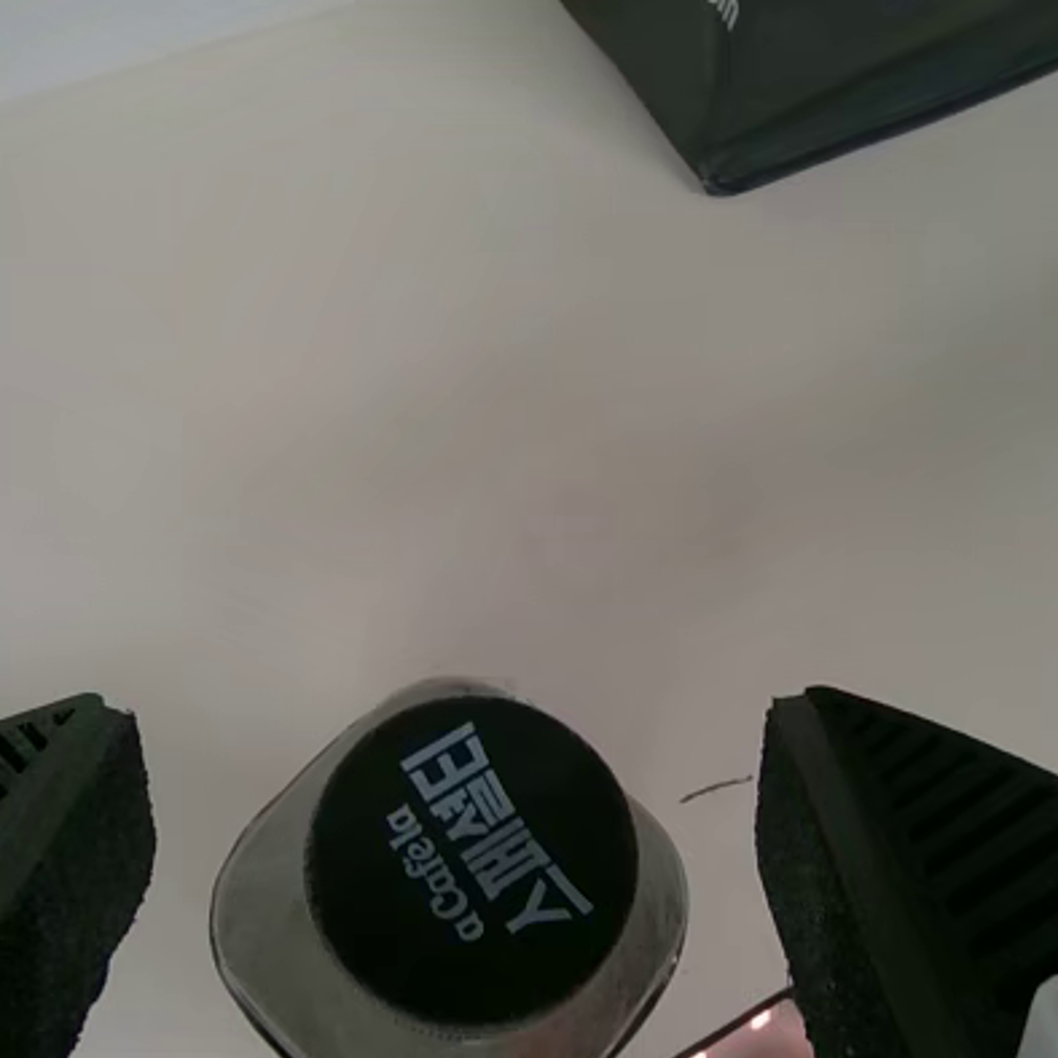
[INFO] required jaw opening for the black cap (mm): 37
